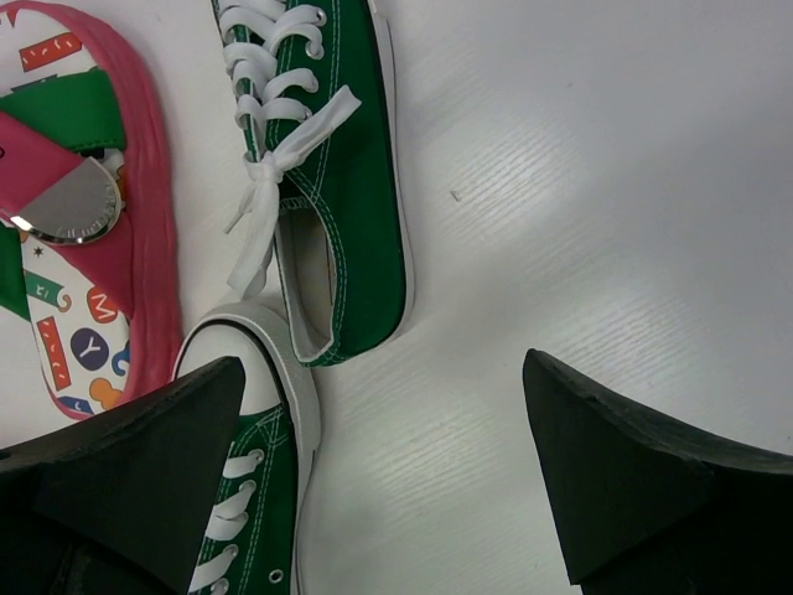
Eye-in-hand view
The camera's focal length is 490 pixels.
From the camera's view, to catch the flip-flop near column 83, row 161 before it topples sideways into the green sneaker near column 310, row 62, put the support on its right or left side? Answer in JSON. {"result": "right"}
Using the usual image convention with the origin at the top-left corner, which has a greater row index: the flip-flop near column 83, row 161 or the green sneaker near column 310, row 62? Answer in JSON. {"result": "the flip-flop"}
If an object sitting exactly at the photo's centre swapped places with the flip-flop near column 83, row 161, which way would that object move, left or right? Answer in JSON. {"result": "left"}
